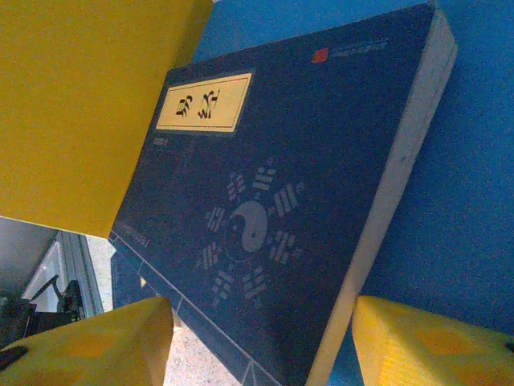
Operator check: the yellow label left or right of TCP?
Left

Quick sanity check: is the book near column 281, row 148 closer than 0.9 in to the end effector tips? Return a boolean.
False

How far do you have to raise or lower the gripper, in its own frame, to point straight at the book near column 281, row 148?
Up: 1.5 in

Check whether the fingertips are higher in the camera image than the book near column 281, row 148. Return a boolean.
False

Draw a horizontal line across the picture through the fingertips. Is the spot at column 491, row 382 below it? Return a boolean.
True

